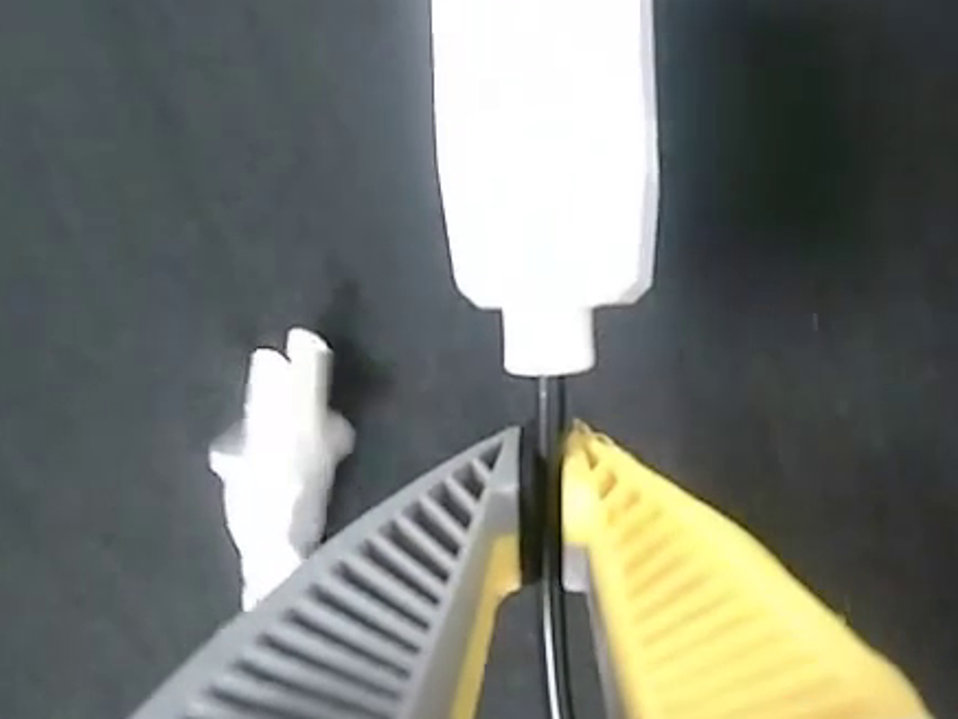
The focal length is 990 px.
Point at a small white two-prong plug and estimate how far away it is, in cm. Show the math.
Position in the image: (281, 459)
Opposite edges: (241, 563), (320, 337)
Apparent size = √((320 - 241)² + (563 - 337)²) = 239 px
Real size ≈ 3.7 cm
Distance from the camera = focal length · real size / apparent size = 990 · 3.7 / 239 = 15.3 cm
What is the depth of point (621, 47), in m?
0.102
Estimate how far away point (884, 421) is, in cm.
15.5
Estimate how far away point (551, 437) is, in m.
0.124
